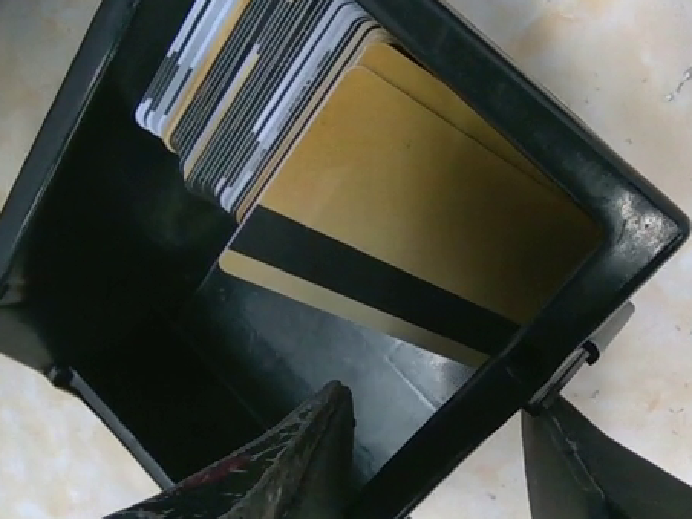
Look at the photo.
[request] Any idea how far the surface at (x=418, y=420) is from the surface at (x=369, y=314), in cm? Leave out the unit.
[reply] 6.2
[request] Any idea how far the surface at (x=625, y=328) is from the surface at (x=129, y=208), in cm? Leave out the unit.
[reply] 14.2
[request] For this photo, is the surface at (x=605, y=490) or the surface at (x=129, y=208) closer to the camera?
[reply] surface at (x=605, y=490)
[request] Which is nearer to the camera, would you say: the surface at (x=302, y=193) or the surface at (x=625, y=328)?
[reply] surface at (x=302, y=193)
[request] The surface at (x=418, y=420) — depth, in cm? Leave out the unit.
[reply] 20.9
[request] I'd like the distance from the camera to the surface at (x=133, y=348). [cm] Leave out the unit.
[reply] 24.0
